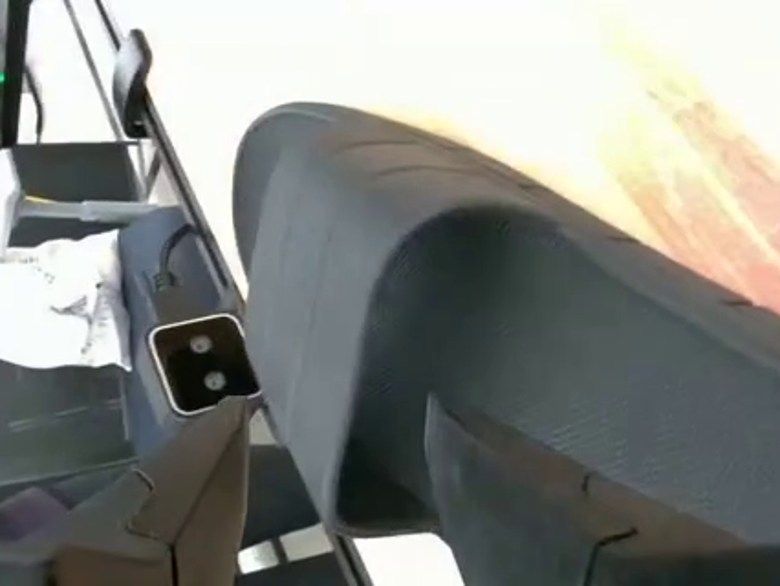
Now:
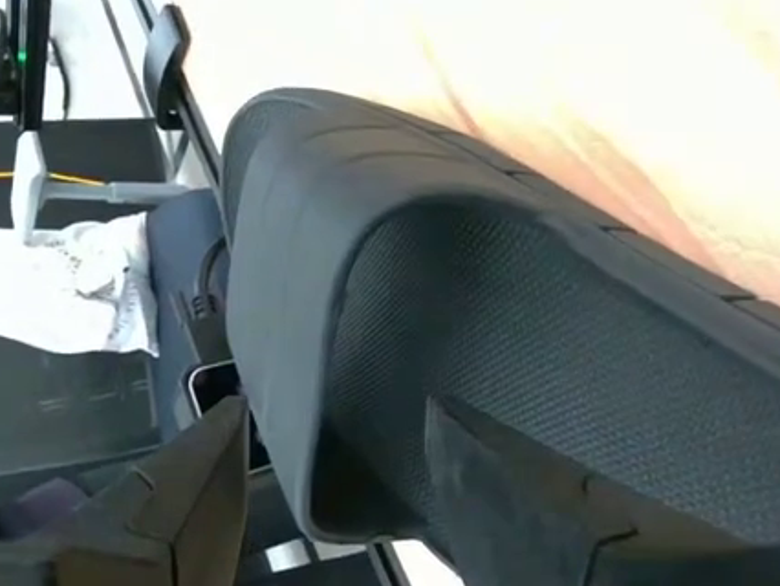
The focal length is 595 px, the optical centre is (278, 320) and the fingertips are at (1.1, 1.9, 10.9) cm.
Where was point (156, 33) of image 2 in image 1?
[123, 54]
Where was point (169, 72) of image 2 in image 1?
[134, 88]
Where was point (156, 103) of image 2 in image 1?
[125, 121]
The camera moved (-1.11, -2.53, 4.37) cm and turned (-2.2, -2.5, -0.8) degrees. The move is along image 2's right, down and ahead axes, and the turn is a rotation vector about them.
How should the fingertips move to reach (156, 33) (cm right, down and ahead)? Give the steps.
Same point in image 1: (123, 54)
Lens distortion: small
Without the rotation = (123, 54) rotated by (2.2, 2.5, 0.8) degrees = (152, 27)
Disparity in y = 27 - 33 = -6 px, too small to triangulate
Depth ≈ 29.6 cm
Right of the camera = (x - centre x) * depth / focal length = (156 - 278) * 29.6 / 595 = -6.1 cm
Down from the camera = (y - centre y) * depth / focal length = (33 - 320) * 29.6 / 595 = -14.3 cm
From the fingertips = (right, down, depth) - fingertips = (-6.1, -14.3, 29.6) - (1.1, 1.9, 10.9) = (-7.2, -16.2, 18.7) cm
Between the fingers? no
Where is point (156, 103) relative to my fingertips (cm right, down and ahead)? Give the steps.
Same point in image 1: (125, 121)
Lens distortion: small
Without the rotation = (125, 121) rotated by (2.2, 2.5, 0.8) degrees = (153, 95)
Disparity in y = 95 - 103 = -8 px, too small to triangulate
Depth ≈ 31.0 cm
Right of the camera = (x - centre x) * depth / focal length = (156 - 278) * 31.0 / 595 = -6.4 cm
Down from the camera = (y - centre y) * depth / focal length = (103 - 320) * 31.0 / 595 = -11.3 cm
From the fingertips = (right, down, depth) - fingertips = (-6.4, -11.3, 31.0) - (1.1, 1.9, 10.9) = (-7.5, -13.2, 20.1) cm
Between the fingers? no
